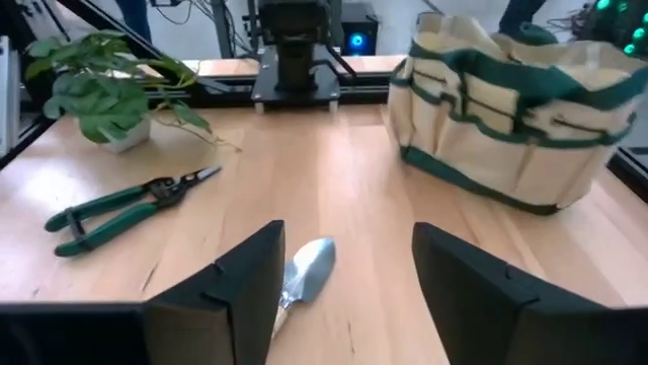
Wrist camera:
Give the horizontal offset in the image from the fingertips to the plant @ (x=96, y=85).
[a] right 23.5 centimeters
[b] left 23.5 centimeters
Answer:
b
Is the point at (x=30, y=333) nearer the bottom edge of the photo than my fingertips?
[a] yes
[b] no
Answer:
a
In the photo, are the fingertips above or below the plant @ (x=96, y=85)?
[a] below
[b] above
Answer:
a
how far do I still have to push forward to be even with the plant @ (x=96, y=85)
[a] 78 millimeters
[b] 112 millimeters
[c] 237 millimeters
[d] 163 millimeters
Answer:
c
